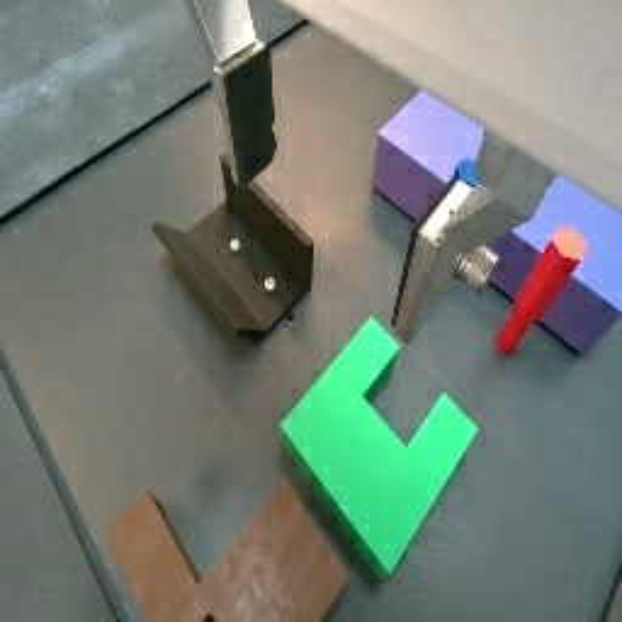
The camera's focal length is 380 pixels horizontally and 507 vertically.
Give the depth of the fixture relative to the camera. Don't guess: give "can't see it" if it isn't shown.
approx. 35.9 centimeters

